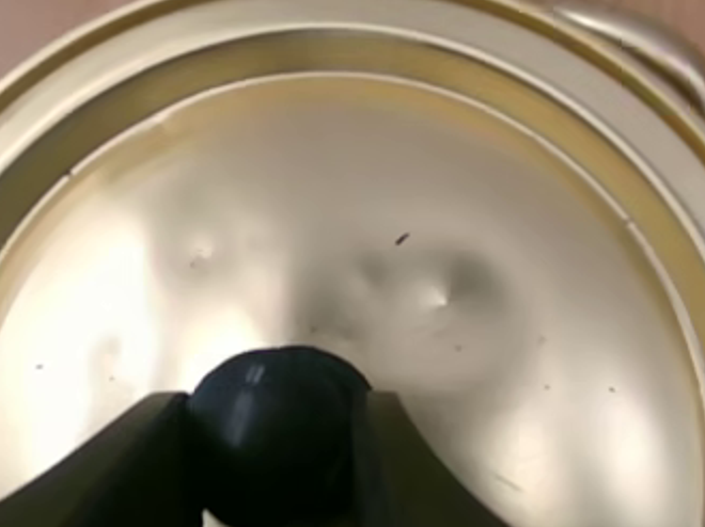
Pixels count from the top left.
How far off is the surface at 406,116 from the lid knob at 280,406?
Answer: 58 mm
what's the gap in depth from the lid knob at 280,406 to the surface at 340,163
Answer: 30 mm
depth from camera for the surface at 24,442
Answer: 145 mm
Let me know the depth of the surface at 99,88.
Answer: 145 mm
